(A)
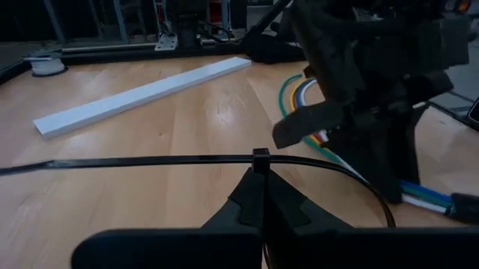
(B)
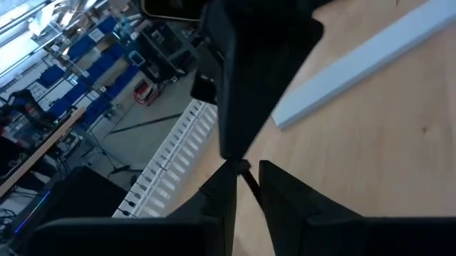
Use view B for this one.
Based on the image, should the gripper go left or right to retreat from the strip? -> Left.
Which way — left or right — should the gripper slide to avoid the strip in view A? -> Right.
